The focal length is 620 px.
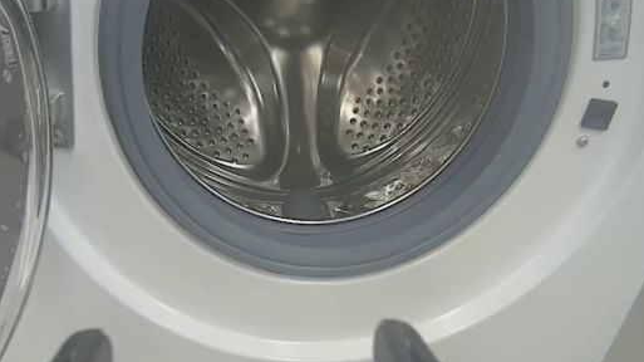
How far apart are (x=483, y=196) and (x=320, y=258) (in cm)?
13.9

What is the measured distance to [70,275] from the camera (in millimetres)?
465

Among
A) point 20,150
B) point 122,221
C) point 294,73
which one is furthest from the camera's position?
point 294,73

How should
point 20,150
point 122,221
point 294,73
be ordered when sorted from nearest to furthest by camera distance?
1. point 20,150
2. point 122,221
3. point 294,73

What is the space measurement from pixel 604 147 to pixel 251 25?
0.433 metres

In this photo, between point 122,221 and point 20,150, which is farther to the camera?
point 122,221

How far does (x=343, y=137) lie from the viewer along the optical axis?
0.819 m

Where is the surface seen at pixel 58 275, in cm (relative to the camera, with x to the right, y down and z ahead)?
(-20.6, 7.4, 46.3)

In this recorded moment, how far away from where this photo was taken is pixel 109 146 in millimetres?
453

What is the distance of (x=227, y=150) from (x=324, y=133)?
127 mm

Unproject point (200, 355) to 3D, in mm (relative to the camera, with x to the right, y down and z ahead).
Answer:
(-105, 150, 513)

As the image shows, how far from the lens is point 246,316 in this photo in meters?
0.525

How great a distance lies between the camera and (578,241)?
1.717 feet

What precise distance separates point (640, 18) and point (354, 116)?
387mm

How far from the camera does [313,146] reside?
832 mm

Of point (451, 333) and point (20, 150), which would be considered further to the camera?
point (451, 333)

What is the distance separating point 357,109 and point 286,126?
0.091 metres

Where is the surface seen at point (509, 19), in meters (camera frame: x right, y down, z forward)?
(0.131, -0.112, 0.477)

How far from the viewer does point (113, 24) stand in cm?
41.9

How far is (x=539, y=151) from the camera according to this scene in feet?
1.668

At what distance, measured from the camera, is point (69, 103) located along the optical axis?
43.3 centimetres

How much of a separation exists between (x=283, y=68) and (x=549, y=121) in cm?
38.6
